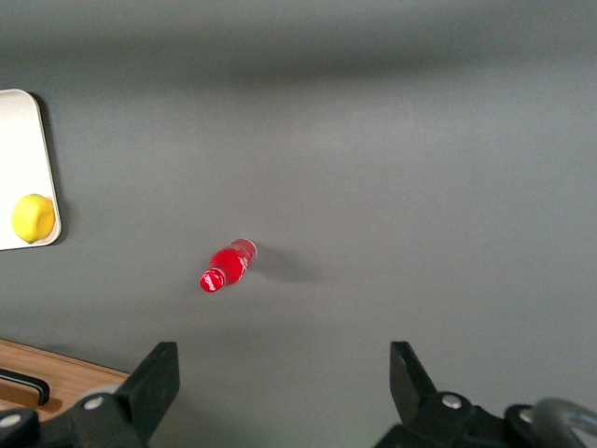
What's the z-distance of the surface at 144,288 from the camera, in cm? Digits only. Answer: 65.8
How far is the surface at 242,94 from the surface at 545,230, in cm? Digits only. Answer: 54.5
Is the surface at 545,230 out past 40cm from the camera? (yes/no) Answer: Yes.
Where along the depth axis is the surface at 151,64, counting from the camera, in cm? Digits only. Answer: 59.8
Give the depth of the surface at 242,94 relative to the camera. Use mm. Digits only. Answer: 601
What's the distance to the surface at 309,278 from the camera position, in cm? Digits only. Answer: 63.9
